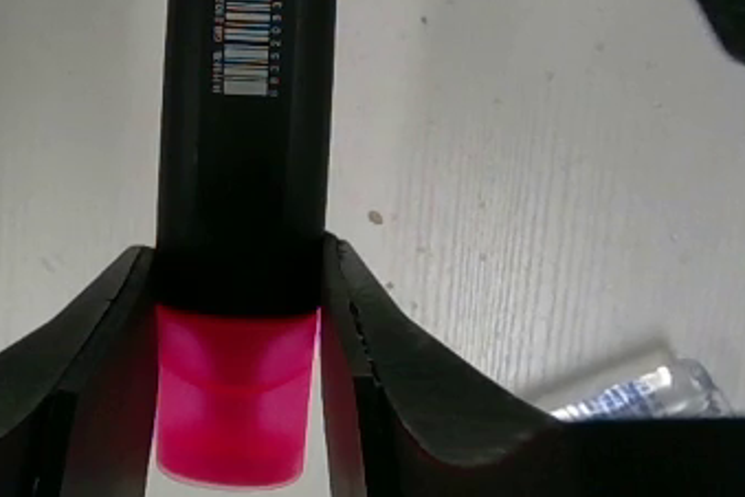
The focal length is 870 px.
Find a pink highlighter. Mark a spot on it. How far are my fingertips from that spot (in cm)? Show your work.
Where the fingertips would meet: at (241, 266), depth ≈ 14.9 cm
Pink highlighter: at (251, 25), depth ≈ 12.8 cm
Ahead = object depth − fingertip depth = 12.8 − 14.9 = -2.1 cm
Right of the fingertips ≈ 0.2 cm
Down from the fingertips ≈ -3.8 cm
Straight-line distance = √(ahead² + right² + down²) = √((-2.1)² + 0.2² + (-3.8)²) = 4.3 cm
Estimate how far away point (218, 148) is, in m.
0.131
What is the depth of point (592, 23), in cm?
30.3
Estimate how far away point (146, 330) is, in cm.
12.0
